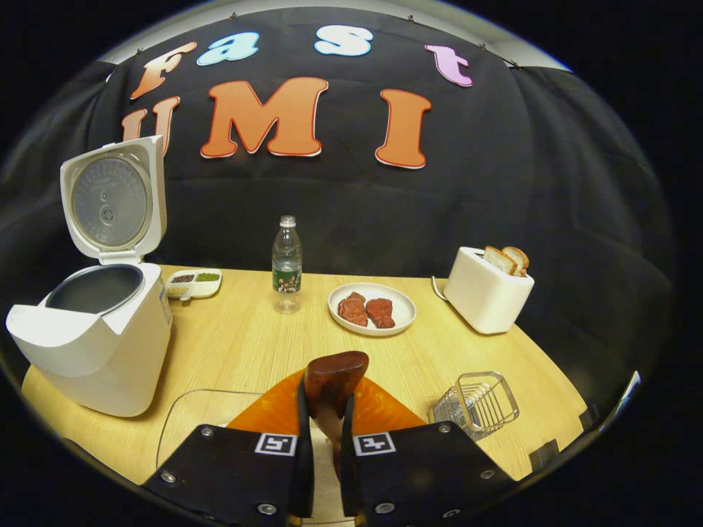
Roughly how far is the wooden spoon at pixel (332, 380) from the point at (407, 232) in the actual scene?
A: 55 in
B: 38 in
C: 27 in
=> C
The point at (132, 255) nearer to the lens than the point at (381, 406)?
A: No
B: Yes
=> A
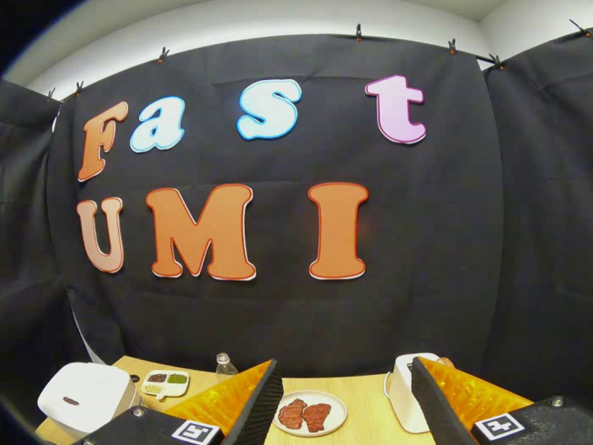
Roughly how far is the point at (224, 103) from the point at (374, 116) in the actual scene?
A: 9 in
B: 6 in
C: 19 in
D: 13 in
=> C
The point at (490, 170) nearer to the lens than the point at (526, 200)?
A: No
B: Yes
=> A
